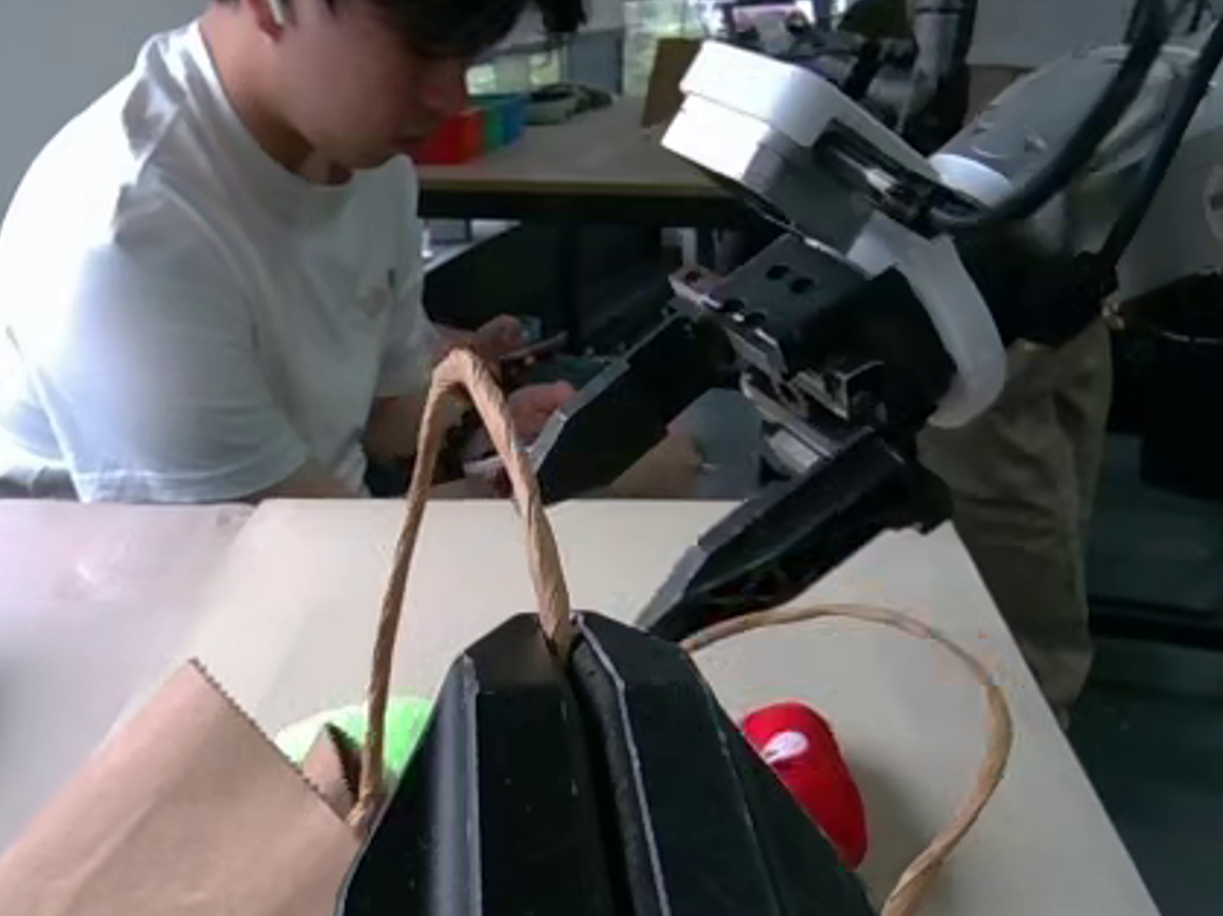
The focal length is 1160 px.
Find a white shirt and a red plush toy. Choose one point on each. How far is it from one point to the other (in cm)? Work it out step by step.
White shirt: pixel (202, 313), depth ~ 76.2 cm
Red plush toy: pixel (792, 736), depth ~ 40.1 cm
Difference across the image ~ 37.5 cm
Depth difference = 76.2 - 40.1 = 36.1 cm
Total distance = sqrt(difference across the image**2 + depth difference**2) = sqrt(37.5**2 + 36.1**2) = 52.1 cm
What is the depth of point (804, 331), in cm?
25.2
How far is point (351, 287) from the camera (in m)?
0.87
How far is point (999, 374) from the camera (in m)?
0.26
